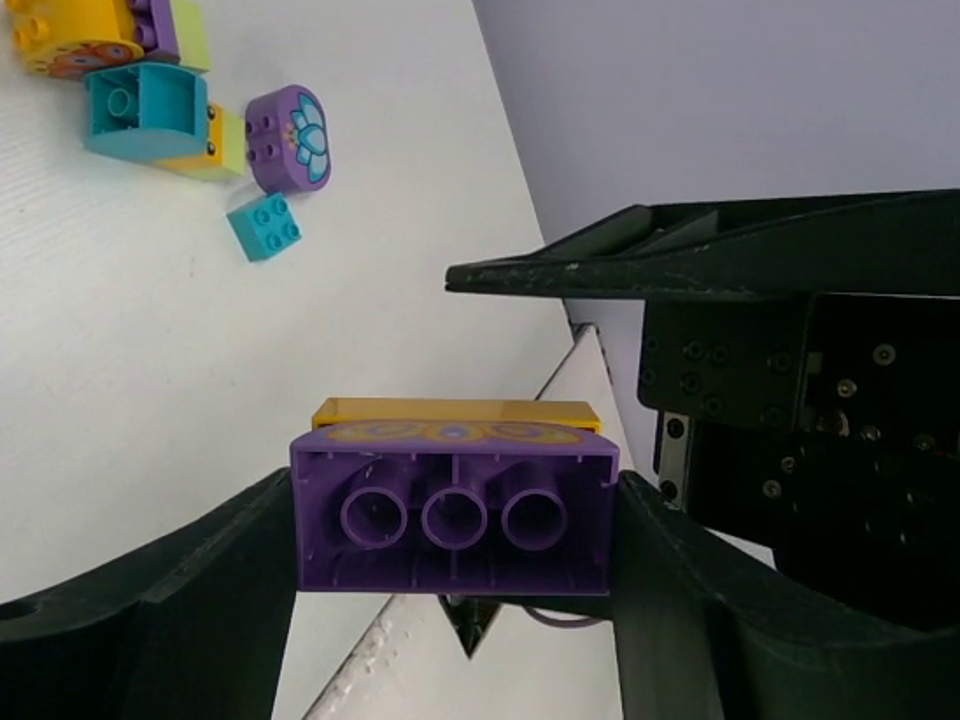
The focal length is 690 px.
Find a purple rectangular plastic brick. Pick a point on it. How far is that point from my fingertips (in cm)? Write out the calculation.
Where the fingertips would meet: pixel (447, 485), depth: about 14.9 cm
Purple rectangular plastic brick: pixel (438, 508), depth: about 13.2 cm
Ahead = object depth - fingertip depth = 13.2 - 14.9 = -1.7 cm
Right of the fingertips: about -0.1 cm
Down from the fingertips: about 0.3 cm
Total distance = sqrt(ahead^2 + right^2 + down^2) = sqrt((-1.7)^2 + (-0.1)^2 + 0.3^2) = 1.7 cm
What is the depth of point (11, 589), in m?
0.320
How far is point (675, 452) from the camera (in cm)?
21.2
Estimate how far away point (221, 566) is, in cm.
9.9
